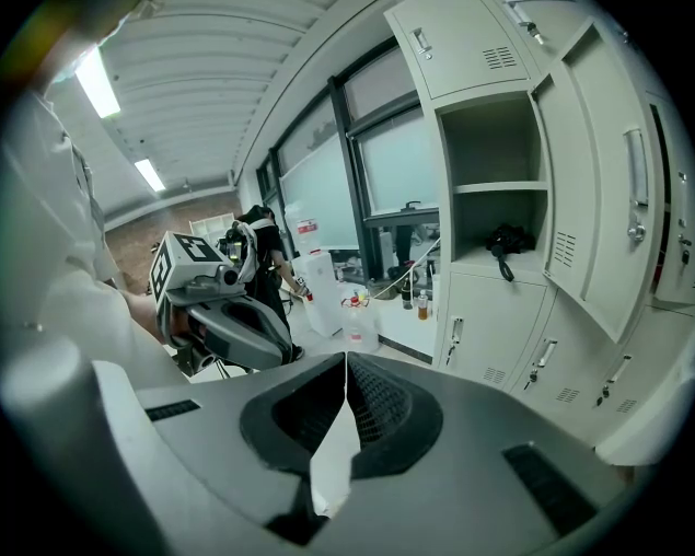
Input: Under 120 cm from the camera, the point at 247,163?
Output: No.
